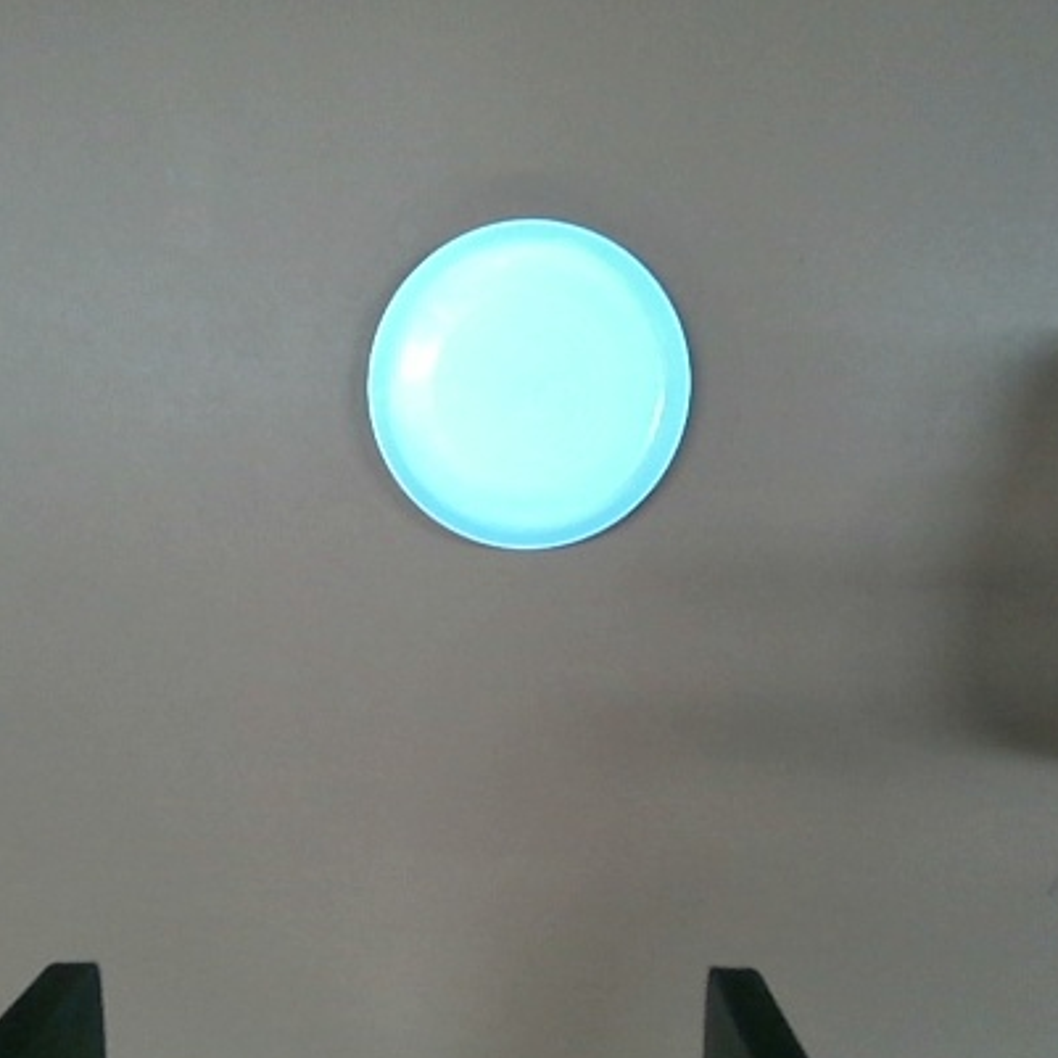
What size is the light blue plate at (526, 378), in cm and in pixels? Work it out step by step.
Actual span ≈ 18.6 cm
Opposite edges: (529, 220), (529, 547)
Apparent span = 547 - 220 = 327 px
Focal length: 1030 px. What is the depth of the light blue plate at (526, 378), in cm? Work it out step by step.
Distance = focal length · actual span / apparent span = 1030 · 18.6 / 327 = 58.6 cm
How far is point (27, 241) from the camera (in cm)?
60.2
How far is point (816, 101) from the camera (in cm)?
56.7
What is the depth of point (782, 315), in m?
0.59
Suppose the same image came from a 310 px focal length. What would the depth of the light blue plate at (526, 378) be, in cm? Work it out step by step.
Distance = focal length · actual span / apparent span = 310 · 18.6 / 327 = 17.6 cm
